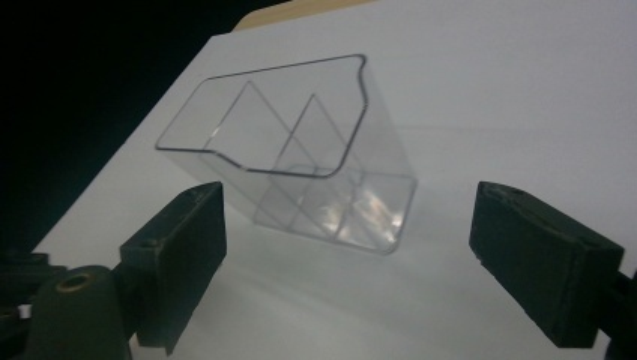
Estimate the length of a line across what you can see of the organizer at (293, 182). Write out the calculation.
Physical size ≈ 15.6 cm
Edges: (181, 108), (410, 165)
Size in pixels = √((410 − 181)² + (165 − 108)²) = 236 px
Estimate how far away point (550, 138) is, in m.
0.195
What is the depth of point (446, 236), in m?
0.191
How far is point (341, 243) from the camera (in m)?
0.219
